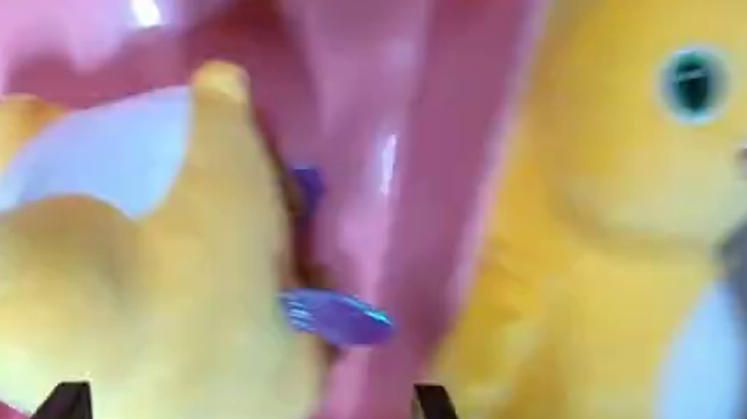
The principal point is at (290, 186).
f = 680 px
Using camera axes x right, y up, z backward, what displacement in mm would take the gripper's fingertips to the yellow doll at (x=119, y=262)? (-46, 26, -60)
Estimate the white belly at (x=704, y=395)'s position minus the fingertip point, component-wise along the camera axes x right, y up, z backward, in mm. (160, -26, -90)
